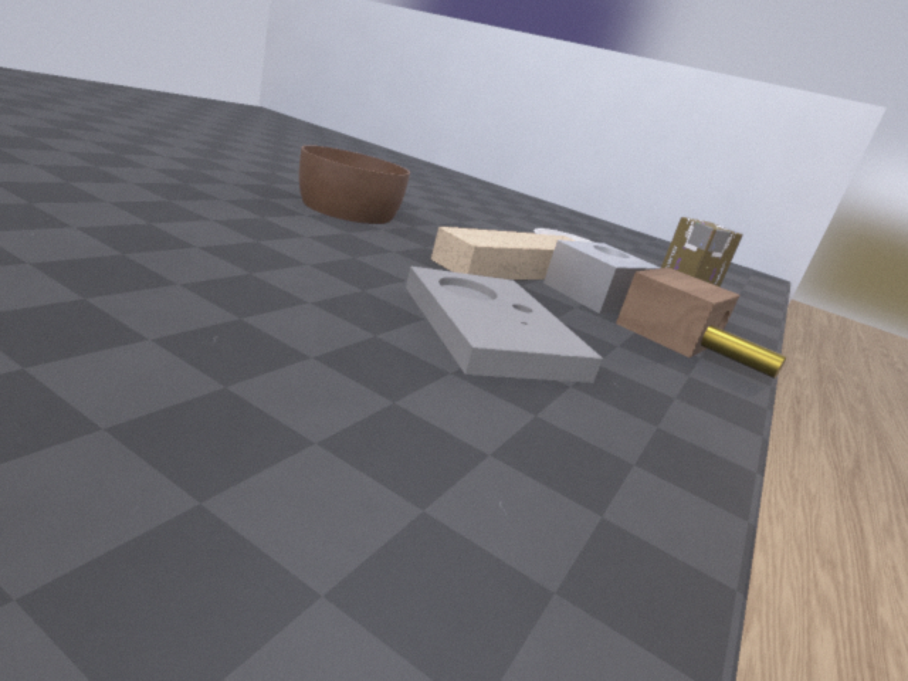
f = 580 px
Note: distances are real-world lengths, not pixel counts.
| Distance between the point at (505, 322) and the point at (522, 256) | 16 centimeters |
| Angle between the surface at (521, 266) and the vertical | 0 deg |
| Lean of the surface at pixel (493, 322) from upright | 90 deg |
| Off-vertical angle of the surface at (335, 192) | 8 deg |
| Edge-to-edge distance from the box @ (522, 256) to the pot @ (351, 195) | 9 centimeters |
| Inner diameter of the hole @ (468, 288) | 4 centimeters |
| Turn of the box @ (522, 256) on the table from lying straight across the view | 39 deg |
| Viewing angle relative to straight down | 68 deg |
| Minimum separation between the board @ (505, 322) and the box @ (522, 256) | 4 centimeters |
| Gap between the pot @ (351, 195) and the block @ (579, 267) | 16 centimeters |
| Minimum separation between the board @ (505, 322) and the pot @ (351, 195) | 16 centimeters |
